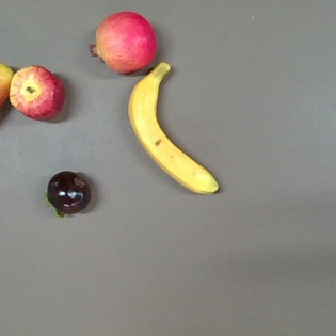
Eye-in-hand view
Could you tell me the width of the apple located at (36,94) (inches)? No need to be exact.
Close to 3 in.
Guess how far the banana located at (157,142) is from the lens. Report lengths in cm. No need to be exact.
56 cm from the camera.
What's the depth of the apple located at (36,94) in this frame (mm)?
533 mm or so.
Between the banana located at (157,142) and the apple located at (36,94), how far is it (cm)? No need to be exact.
approx 17 cm
